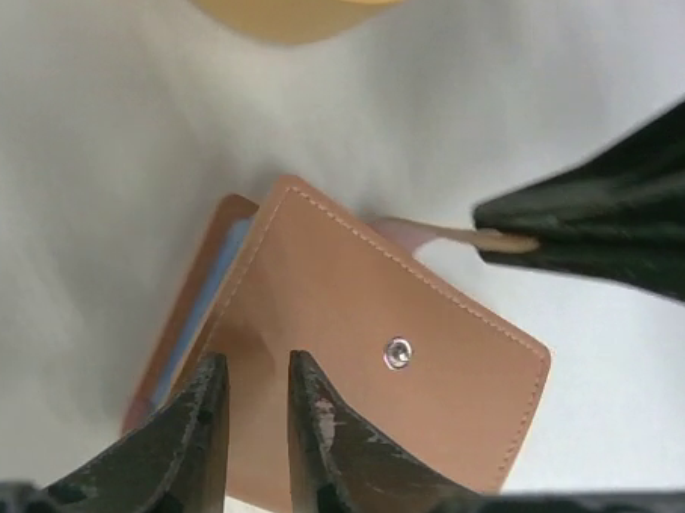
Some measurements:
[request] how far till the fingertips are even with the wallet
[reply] 22 millimetres
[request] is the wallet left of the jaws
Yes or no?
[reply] no
